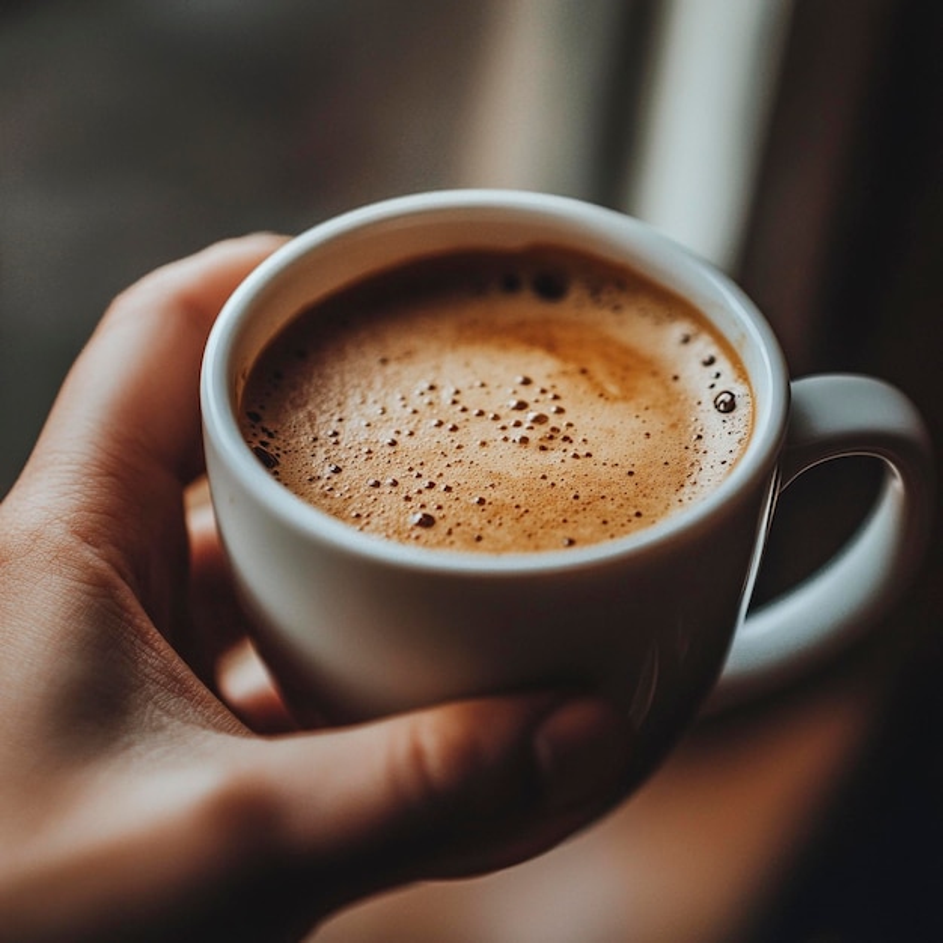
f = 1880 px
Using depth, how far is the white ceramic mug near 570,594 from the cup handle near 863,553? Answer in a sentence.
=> The straight-line distance between the white ceramic mug near 570,594 and the cup handle near 863,553 is 78 millimeters.
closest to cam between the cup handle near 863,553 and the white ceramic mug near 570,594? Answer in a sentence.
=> Out of the cup handle near 863,553 and the white ceramic mug near 570,594, closest to the camera is the white ceramic mug.
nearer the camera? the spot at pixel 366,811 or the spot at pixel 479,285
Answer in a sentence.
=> Of the spot at pixel 366,811 and the spot at pixel 479,285, the shallower in depth is the spot at pixel 366,811.
